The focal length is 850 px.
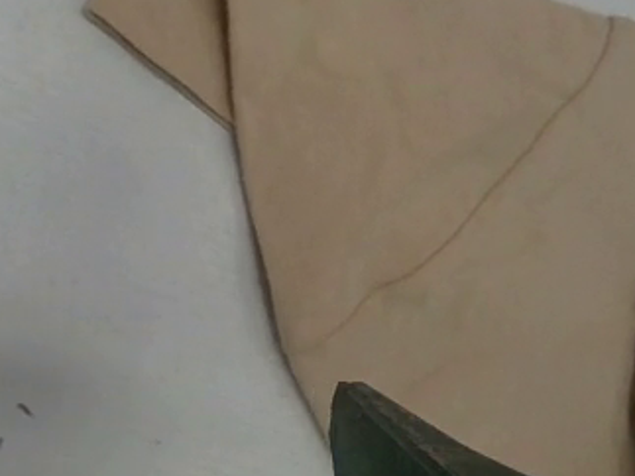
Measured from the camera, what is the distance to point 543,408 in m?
0.346

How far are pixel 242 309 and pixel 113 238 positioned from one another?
0.049 meters

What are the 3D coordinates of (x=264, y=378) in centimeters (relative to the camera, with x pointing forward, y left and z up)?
(27.2, 1.7, -4.5)

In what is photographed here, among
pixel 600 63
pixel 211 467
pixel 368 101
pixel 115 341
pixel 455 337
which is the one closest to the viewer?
pixel 115 341

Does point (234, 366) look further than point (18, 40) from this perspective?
Yes

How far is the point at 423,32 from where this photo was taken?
0.972 ft

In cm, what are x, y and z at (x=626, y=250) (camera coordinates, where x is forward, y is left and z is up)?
(36.4, -11.8, -0.6)

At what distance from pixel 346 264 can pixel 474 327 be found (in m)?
0.063

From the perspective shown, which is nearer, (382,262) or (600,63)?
(382,262)

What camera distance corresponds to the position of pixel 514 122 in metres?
0.324

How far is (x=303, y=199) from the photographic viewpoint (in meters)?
0.273

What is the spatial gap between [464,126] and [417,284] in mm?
56

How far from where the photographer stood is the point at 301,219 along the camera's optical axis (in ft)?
0.895

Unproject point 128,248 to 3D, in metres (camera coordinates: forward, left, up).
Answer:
(0.242, 0.054, -0.003)

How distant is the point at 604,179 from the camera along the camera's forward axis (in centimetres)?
35.3

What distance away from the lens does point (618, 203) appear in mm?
359

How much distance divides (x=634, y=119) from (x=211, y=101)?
0.598 ft

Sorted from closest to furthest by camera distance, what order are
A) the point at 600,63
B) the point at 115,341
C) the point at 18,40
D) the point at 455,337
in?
the point at 18,40 → the point at 115,341 → the point at 455,337 → the point at 600,63

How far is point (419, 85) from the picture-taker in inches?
11.66

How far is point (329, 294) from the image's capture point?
28.2 centimetres

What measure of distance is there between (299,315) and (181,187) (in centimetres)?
5.8

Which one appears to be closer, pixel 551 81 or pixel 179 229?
pixel 179 229

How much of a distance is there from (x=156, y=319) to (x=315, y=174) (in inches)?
2.70
